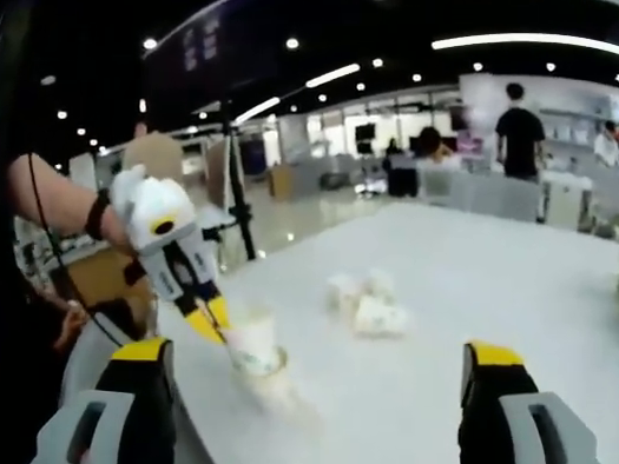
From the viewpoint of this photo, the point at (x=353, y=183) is 561.4 cm away.
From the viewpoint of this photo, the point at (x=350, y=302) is 43.2 cm away.
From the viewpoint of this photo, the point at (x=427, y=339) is 36.0 cm away.
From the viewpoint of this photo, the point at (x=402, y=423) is 22.6 cm away.
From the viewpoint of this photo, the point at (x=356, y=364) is 34.3 cm away.
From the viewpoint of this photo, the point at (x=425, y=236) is 78.8 cm away.
